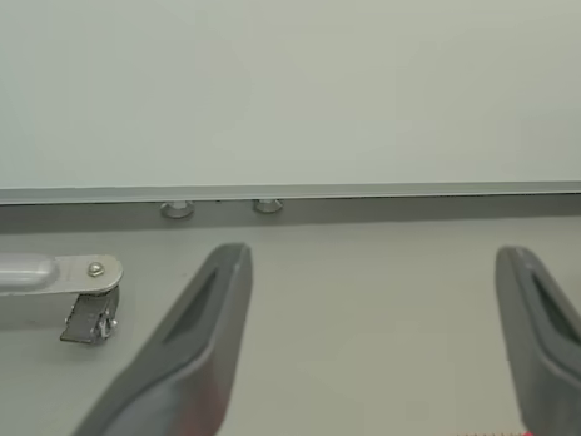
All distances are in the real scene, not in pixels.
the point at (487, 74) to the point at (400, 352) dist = 318 millimeters
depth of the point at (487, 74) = 652 millimeters
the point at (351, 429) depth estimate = 572 millimeters
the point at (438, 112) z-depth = 677 millimeters
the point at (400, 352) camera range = 641 millimeters
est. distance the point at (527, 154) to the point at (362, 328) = 304 millimeters
